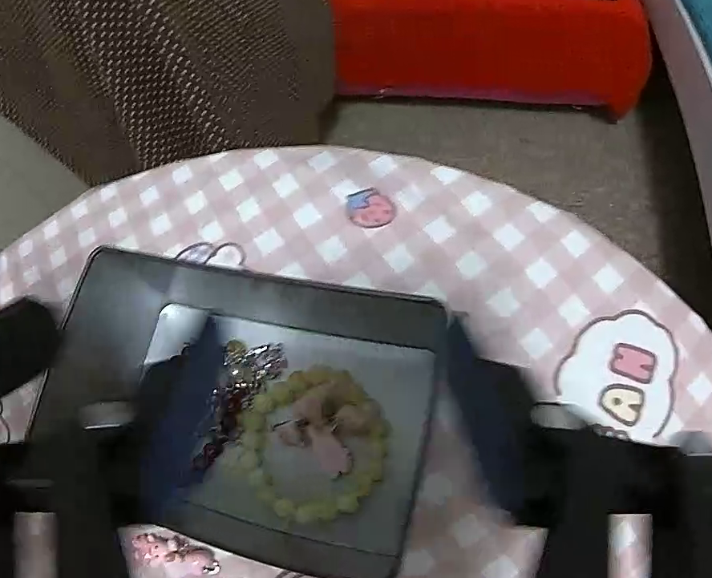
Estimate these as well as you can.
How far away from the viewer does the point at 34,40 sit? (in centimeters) 50.3 centimeters
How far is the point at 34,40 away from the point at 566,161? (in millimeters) 1060 millimeters
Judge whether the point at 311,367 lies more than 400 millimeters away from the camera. Nope
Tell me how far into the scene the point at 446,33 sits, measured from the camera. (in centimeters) 88.0 centimeters
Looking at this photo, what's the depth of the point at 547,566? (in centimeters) 5.7 centimeters
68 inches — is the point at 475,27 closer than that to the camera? Yep
